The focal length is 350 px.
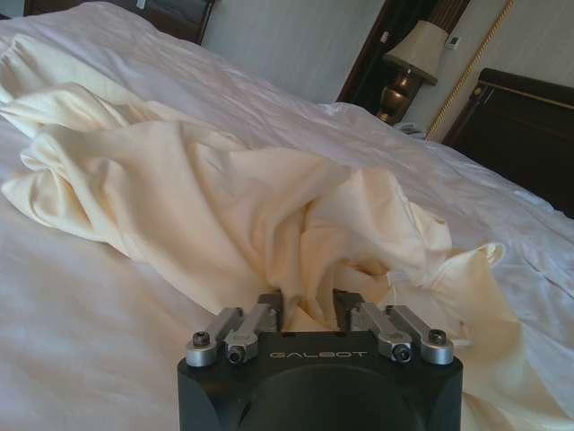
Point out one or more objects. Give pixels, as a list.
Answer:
- clothes (225, 198)

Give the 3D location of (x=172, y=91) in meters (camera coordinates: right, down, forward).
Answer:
(-0.212, -0.232, 0.637)

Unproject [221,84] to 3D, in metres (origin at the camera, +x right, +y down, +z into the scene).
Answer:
(-0.179, -0.353, 0.924)

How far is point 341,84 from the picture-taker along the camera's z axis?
3867 millimetres

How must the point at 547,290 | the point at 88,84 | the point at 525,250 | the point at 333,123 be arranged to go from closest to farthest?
1. the point at 88,84
2. the point at 547,290
3. the point at 525,250
4. the point at 333,123

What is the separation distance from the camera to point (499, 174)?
6.568ft

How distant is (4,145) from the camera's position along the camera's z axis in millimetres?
262

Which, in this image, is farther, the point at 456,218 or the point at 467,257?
the point at 456,218

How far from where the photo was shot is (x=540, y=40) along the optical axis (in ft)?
6.58

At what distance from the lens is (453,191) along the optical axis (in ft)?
3.17

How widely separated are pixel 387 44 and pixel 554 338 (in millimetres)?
3708

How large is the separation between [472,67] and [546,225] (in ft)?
6.32

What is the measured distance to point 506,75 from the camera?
2.07m

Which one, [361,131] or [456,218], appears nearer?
[456,218]

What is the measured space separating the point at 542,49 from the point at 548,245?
182.6cm

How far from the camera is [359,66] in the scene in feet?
12.12

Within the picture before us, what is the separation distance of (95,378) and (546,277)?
0.76 m

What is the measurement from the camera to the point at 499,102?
6.851 ft
